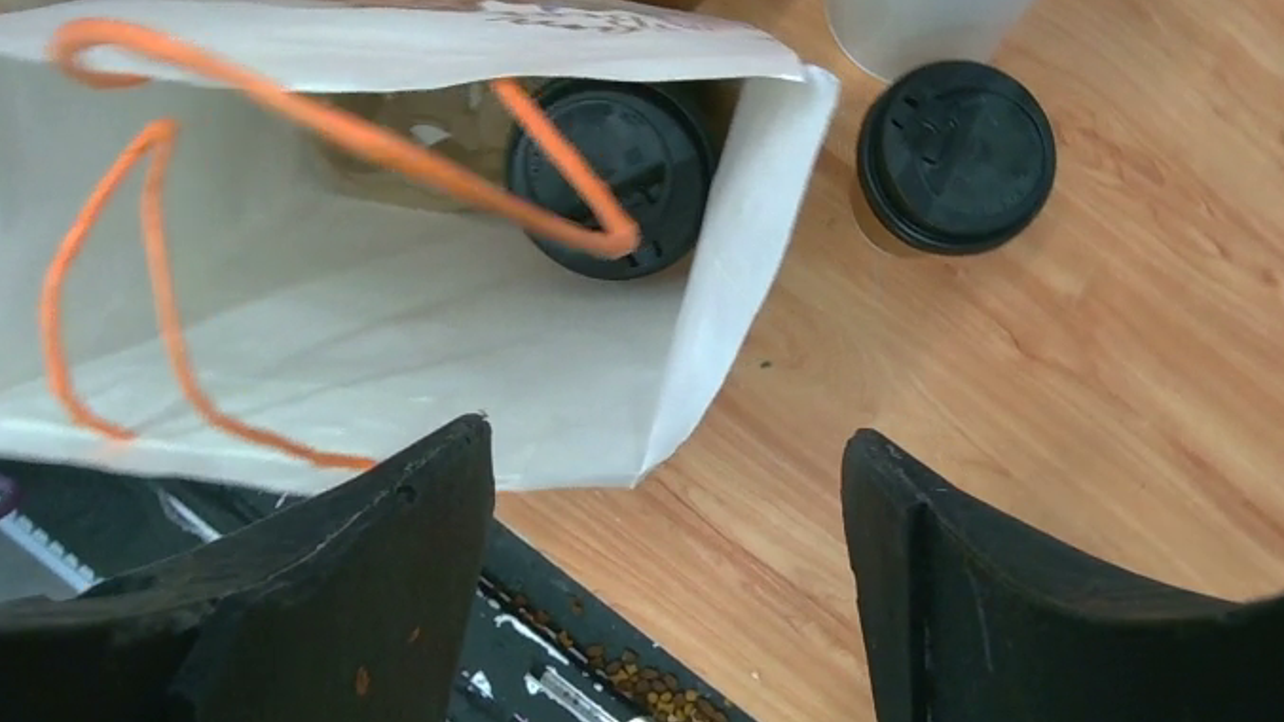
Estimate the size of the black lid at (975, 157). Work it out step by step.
Physical size ≈ 8.7 cm
Opposite edges: (858, 157), (1055, 157)
Apparent size = 1055 − 858 = 197 px
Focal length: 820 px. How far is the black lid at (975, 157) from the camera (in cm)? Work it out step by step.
Depth = focal length × physical size ÷ apparent size = 820 × 8.7 ÷ 197 = 36.2 cm
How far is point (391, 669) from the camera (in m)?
0.100
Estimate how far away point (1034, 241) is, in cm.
45.8
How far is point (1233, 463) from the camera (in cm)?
44.9
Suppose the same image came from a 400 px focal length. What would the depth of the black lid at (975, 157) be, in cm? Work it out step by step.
Depth = focal length × physical size ÷ apparent size = 400 × 8.7 ÷ 197 = 17.7 cm
